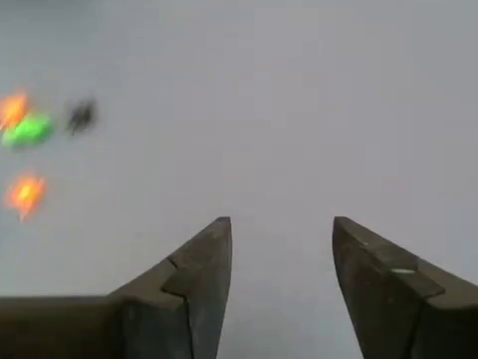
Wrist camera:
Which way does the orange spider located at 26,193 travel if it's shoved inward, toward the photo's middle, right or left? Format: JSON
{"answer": "right"}
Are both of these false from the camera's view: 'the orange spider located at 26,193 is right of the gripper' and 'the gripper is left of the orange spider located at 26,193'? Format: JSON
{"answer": "yes"}
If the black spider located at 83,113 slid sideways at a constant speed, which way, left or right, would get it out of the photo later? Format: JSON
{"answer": "right"}
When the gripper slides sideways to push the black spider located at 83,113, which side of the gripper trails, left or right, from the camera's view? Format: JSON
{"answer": "right"}
